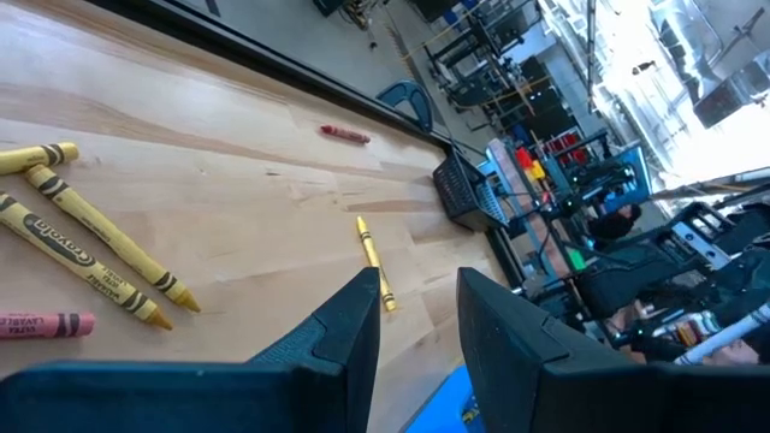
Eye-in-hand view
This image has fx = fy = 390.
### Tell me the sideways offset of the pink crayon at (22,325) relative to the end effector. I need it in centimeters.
left by 14.0 centimeters

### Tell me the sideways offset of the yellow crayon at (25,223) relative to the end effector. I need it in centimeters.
left by 15.2 centimeters

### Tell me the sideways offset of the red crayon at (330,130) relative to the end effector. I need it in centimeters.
left by 7.2 centimeters

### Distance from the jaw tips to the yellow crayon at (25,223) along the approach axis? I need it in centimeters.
4.5 centimeters

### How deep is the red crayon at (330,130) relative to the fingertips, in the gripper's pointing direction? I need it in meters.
0.322 meters

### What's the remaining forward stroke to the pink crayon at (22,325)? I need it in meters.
0.019 meters

